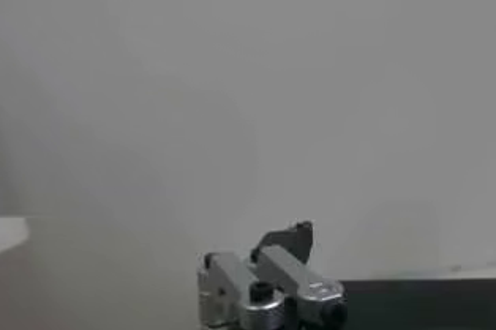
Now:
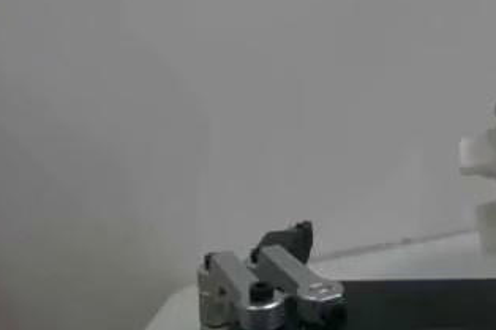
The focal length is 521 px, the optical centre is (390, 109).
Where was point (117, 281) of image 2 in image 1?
[163, 293]
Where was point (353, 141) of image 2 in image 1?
[405, 159]
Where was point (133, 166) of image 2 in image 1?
[184, 177]
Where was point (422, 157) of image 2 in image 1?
[477, 178]
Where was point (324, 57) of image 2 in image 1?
[379, 72]
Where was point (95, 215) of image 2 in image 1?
[145, 225]
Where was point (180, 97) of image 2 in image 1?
[233, 109]
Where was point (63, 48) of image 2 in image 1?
[122, 58]
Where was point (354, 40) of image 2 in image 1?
[410, 55]
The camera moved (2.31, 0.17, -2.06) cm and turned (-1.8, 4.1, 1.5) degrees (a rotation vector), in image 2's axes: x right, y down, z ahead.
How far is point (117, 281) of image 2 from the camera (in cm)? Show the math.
Same point in image 1: (163, 293)
Lens distortion: small
Corrected for the turn = (163, 293) rotated by (1.8, -4.1, -1.5) degrees = (125, 287)
Disparity in x = 125 - 117 = 8 px, too small to triangulate
Depth: about 72.7 cm
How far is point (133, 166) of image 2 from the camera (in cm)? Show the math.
Same point in image 1: (184, 177)
Lens distortion: small
Corrected for the turn = (184, 177) rotated by (1.8, -4.1, -1.5) degrees = (142, 168)
Disparity in x = 142 - 133 = 9 px, too small to triangulate
Depth: about 69.5 cm
